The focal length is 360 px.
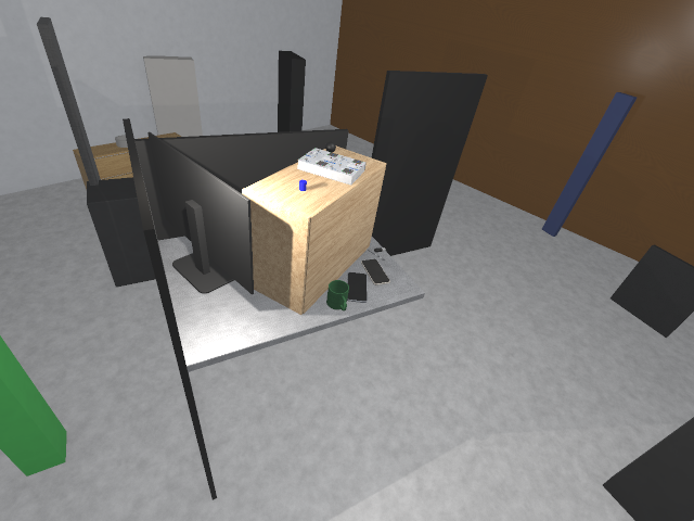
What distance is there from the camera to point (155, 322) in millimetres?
2264

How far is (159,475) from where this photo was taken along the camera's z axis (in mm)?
1616

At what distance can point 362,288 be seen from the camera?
1.353 metres

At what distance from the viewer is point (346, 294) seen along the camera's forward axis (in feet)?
4.048

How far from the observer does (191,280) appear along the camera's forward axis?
1.266 meters

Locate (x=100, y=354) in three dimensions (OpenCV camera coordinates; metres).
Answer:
(-1.385, 0.527, 2.045)

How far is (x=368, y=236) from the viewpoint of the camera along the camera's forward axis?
1.505 m

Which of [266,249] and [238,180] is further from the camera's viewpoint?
[238,180]

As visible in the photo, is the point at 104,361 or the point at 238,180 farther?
the point at 104,361

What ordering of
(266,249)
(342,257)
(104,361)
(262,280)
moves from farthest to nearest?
(104,361) → (342,257) → (262,280) → (266,249)

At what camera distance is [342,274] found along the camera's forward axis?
140.9 cm

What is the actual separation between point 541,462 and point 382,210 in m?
1.822

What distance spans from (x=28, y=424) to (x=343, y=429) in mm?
1318

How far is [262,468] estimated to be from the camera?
5.558 ft

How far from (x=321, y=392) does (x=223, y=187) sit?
1.410 m

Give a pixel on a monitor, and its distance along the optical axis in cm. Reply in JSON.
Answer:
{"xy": [207, 219], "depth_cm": 115.8}

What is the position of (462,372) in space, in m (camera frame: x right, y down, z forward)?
(0.719, 0.699, 2.269)

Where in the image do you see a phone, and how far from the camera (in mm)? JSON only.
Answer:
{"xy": [357, 288], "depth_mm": 1349}

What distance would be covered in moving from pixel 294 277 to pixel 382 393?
48.57 inches

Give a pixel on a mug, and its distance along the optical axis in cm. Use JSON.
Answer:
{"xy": [337, 299], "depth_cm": 122.8}
